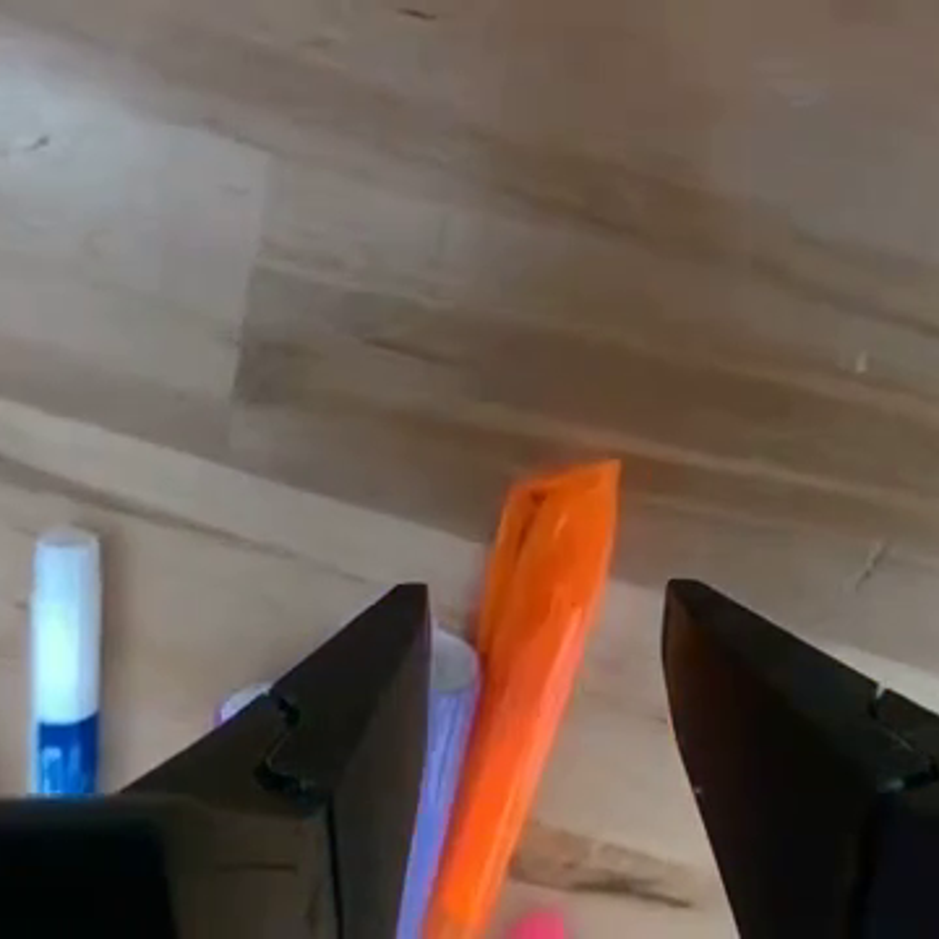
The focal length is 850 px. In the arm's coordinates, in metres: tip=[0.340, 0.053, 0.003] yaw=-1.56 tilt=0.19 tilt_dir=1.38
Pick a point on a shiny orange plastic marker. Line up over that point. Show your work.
Shiny orange plastic marker: at (549, 562)
Spot straight below the gripper: (552, 595)
Error right in the picture ≈ -0.001 m
Error up in the picture ≈ 0.005 m
Picture right, in the arm's axes = (cos(yaw), sin(yaw)) = (cos(-1.56), sin(-1.56)) = (0.011, -1.000)
Picture up, in the arm's axes = (-sin(yaw), cos(yaw)) = (1.000, 0.011)
Move = error right · picture right + error up · picture up = -0.001 · (0.011, -1.000) + 0.005 · (1.000, 0.011) = (0.005, 0.001) m
Target = tip + move = (0.340, 0.053) + (0.005, 0.001) = (0.345, 0.054) m
Distance to move = √(0.005² + 0.001²) = 0.005 m
Lined up before moving (within 0.02 m)? 0.005 < 0.02, so yes
